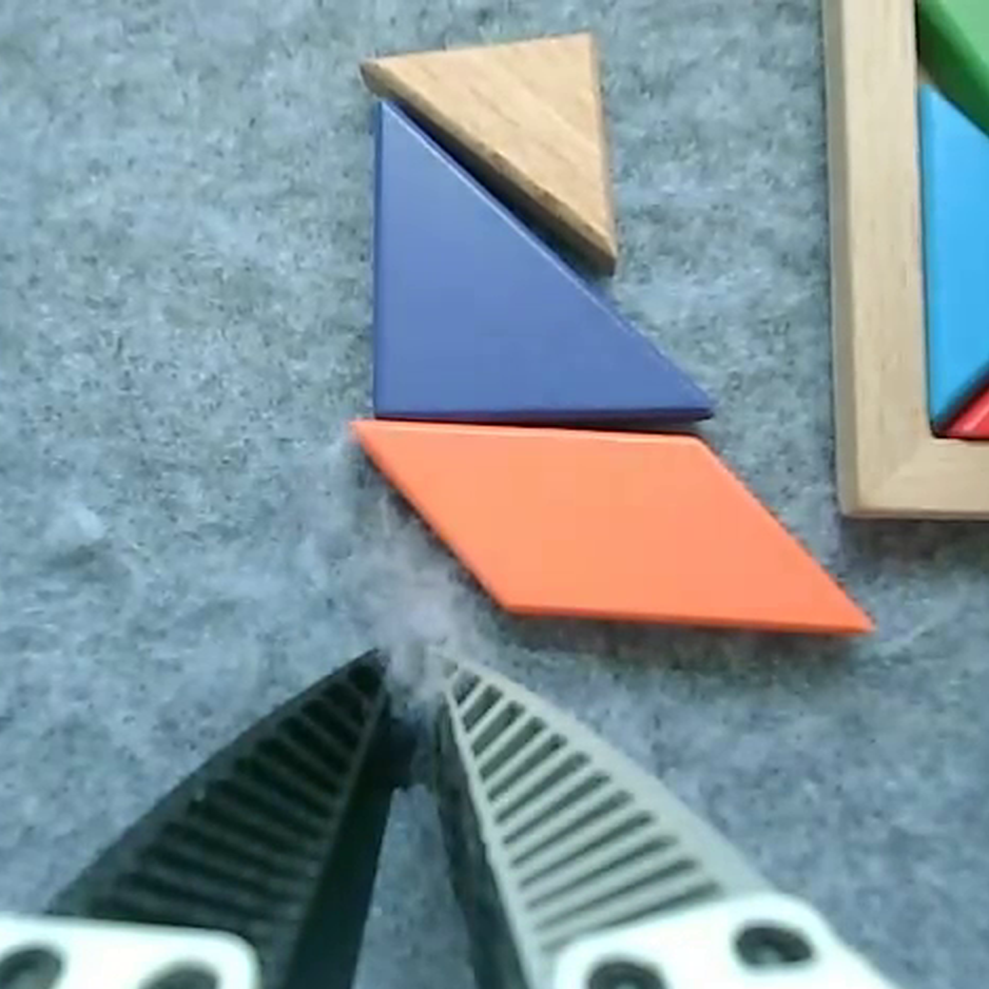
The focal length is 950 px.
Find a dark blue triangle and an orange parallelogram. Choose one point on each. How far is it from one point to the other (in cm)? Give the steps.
Dark blue triangle: pixel (496, 317), depth ≈ 13.0 cm
Orange parallelogram: pixel (612, 528), depth ≈ 12.5 cm
Gap in the image plane ≈ 3.3 cm
Depth gap = 13.0 - 12.5 = 0.5 cm
Straight-line distance = √(gap in the image plane² + depth gap²) = √(3.3² + 0.5²) = 3.3 cm
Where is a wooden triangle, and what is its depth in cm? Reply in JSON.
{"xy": [517, 117], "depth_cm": 13.3}
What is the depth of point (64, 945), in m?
0.073
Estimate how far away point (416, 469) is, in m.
0.128
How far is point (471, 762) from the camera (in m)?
0.104
